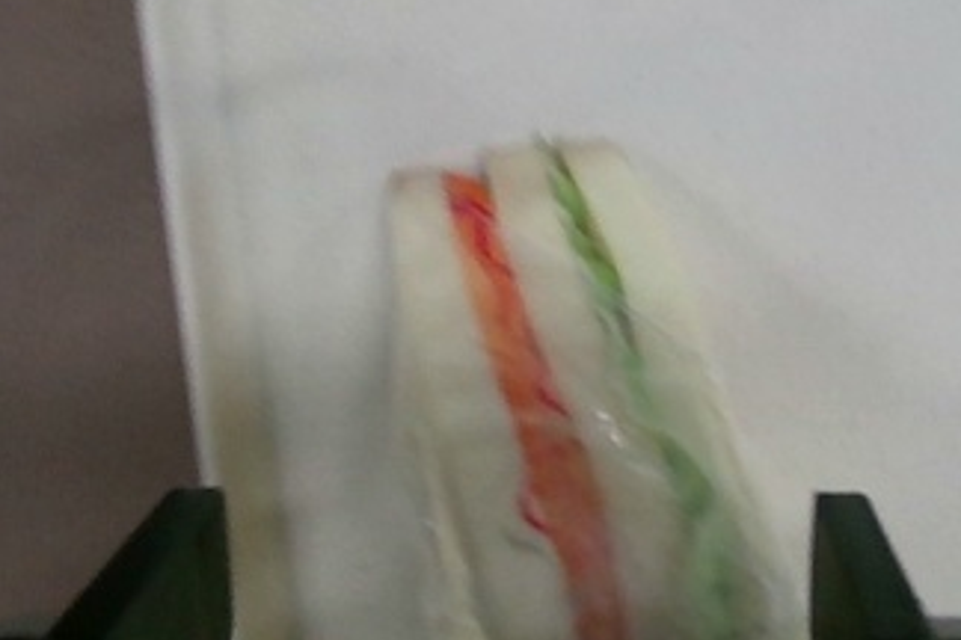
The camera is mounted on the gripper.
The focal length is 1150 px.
Prompt: Is the sandwich seen at (579, 531) positioned less than 70mm from the arm's fingertips? (yes/no)
Response: Yes

